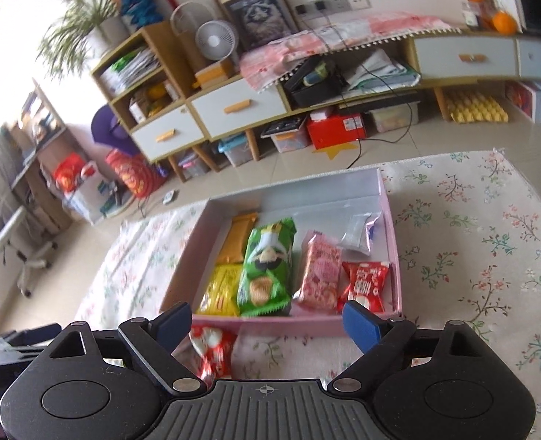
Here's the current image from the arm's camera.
I need to know which is nearer the camera, pixel (x=444, y=291) or pixel (x=47, y=297). Reply in plain English.
Comparing pixel (x=444, y=291) and pixel (x=47, y=297), the smaller distance from the camera belongs to pixel (x=444, y=291).
Tell me the distance from the viewpoint to pixel (x=222, y=183). I need it in centimetres. Round it. Reply in plain English.
The distance between the lens and pixel (x=222, y=183) is 126 cm.
distance pixel (x=444, y=291) and pixel (x=249, y=185)
I need it in centimetres. Round it. Reply in plain English.
The estimated distance from pixel (x=249, y=185) to pixel (x=444, y=291) is 99 cm.
If you measured from the camera, would pixel (x=457, y=344) or pixel (x=209, y=87) be closer? Reply in plain English.
Between pixel (x=457, y=344) and pixel (x=209, y=87), the lens is nearest to pixel (x=457, y=344).
Give me the range from the camera to pixel (x=290, y=93). I need it in centimetres. Round it. Reply in plain English.
Pixel (x=290, y=93) is at a depth of 100 cm.
